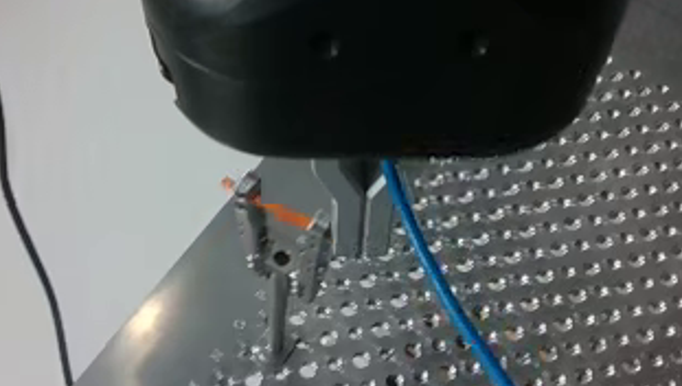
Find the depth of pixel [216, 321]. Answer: Close to 0.348 meters.
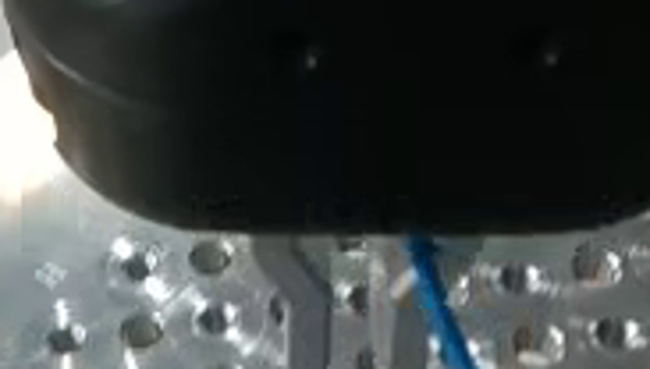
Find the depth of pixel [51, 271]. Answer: Close to 0.207 meters.
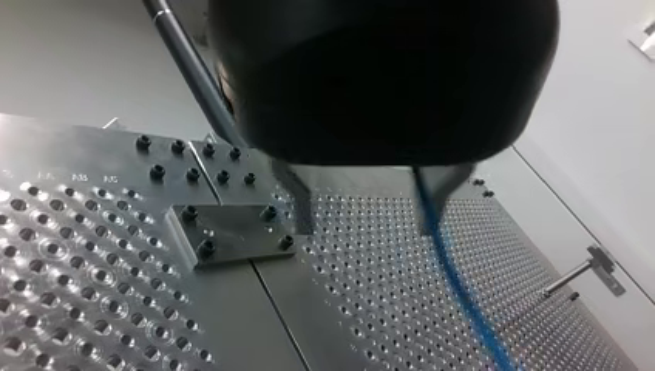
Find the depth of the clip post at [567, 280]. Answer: Close to 0.734 meters.
